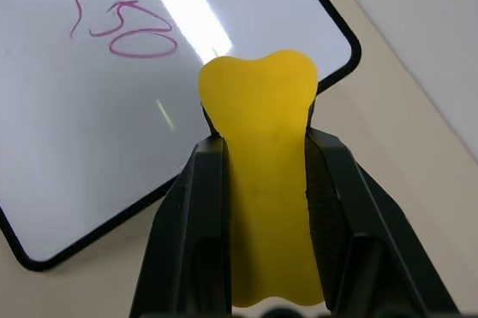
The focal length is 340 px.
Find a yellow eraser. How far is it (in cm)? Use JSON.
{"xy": [259, 104], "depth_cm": 9.2}
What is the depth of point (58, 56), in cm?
17.7
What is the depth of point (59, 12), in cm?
17.9
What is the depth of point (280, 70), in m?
0.095
